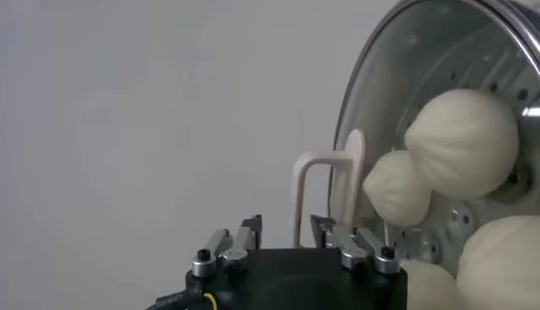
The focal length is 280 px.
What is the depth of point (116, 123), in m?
0.541
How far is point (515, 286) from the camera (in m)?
0.124
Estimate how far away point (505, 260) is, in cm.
13.1
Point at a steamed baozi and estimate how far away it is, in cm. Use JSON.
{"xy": [396, 190], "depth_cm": 26.1}
